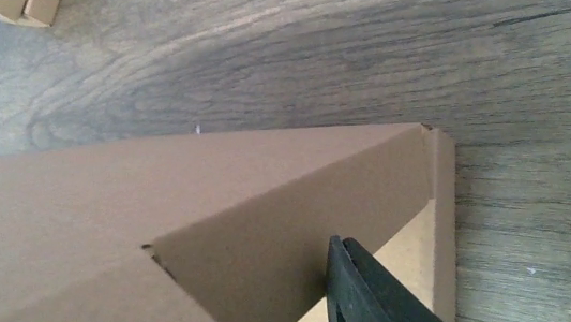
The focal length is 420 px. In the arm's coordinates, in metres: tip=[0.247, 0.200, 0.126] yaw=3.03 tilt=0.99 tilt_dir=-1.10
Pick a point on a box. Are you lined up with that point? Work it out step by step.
Box: pixel (173, 251)
Spot straight below the gripper: (261, 263)
Offset right in the picture ≈ 0.009 m (measured parallel to the ground, though from here the point appears left of the landing spot)
Offset up in the picture ≈ 0.002 m
Picture right, in the arm's axes = (cos(yaw), sin(yaw)) = (cos(3.03), sin(3.03)) = (-0.994, 0.111)
Picture up, in the arm's axes = (-sin(yaw), cos(yaw)) = (-0.111, -0.994)
Move = offset right * picture right + offset up * picture up = 0.009 * (-0.994, 0.111) + 0.002 * (-0.111, -0.994) = (-0.009, -0.001) m
New position = tip + move = (0.247, 0.200) + (-0.009, -0.001) = (0.238, 0.199) m
Distance to move = sqrt((-0.009)^2 + (-0.001)^2) = 0.009 m
Lined up (within 0.02 m)? 0.009 < 0.02, so yes
